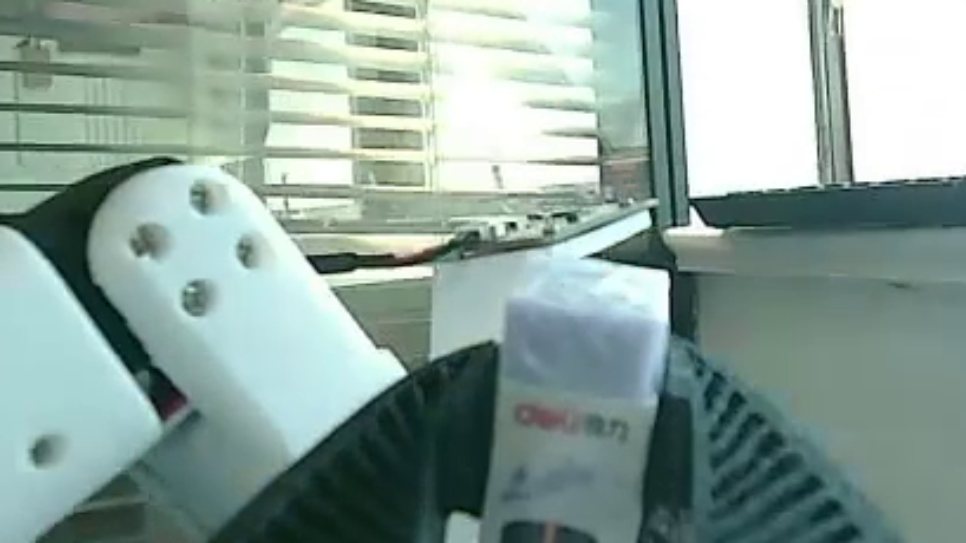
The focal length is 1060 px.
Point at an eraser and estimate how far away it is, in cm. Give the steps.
Location: (568, 496)
Edge pixels: (488, 490), (641, 508)
Span in the image = √((641 − 488)² + (508 − 490)²) = 154 px
Physical span ≈ 1.7 cm
Depth = focal length × physical span ÷ span in the image = 1060 × 1.7 ÷ 154 = 11.7 cm
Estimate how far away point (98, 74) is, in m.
0.612
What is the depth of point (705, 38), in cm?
79.8
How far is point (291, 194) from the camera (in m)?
0.670
